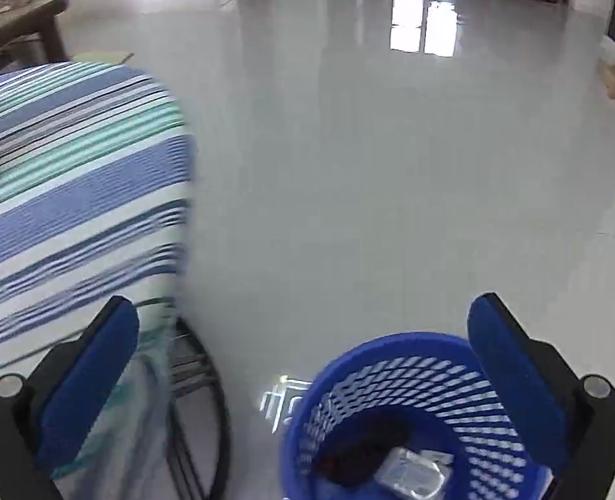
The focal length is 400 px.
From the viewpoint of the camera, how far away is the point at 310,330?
0.691m

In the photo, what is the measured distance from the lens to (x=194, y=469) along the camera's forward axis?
50.0 centimetres

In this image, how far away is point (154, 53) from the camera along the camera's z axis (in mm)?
1631

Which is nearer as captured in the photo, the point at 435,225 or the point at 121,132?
the point at 121,132

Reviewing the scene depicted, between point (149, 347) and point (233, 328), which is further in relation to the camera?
point (233, 328)

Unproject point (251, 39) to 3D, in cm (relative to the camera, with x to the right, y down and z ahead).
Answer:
(-26.9, -99.1, 170.3)

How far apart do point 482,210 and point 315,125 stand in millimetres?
550

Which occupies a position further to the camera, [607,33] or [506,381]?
[607,33]

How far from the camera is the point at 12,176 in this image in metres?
0.245

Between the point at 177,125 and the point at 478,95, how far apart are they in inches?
51.64

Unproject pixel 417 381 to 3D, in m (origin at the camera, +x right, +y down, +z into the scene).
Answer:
(0.126, 0.155, 0.435)

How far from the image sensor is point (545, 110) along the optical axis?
121.5cm

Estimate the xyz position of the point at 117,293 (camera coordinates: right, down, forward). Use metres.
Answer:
(-0.090, 0.023, 0.176)

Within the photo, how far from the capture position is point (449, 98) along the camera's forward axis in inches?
49.63

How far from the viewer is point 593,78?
4.768 ft

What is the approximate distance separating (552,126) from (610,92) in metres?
0.639

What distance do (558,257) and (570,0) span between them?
3422 mm

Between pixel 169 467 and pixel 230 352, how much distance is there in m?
0.228

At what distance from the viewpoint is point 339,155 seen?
3.390ft

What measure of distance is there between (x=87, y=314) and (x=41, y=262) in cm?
5.4

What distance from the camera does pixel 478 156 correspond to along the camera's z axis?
102.8cm

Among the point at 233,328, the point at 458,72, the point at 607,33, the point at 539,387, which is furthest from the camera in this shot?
the point at 607,33

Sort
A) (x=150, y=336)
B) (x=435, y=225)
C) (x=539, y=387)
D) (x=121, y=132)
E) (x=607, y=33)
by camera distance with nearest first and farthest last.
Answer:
(x=539, y=387) < (x=150, y=336) < (x=121, y=132) < (x=435, y=225) < (x=607, y=33)
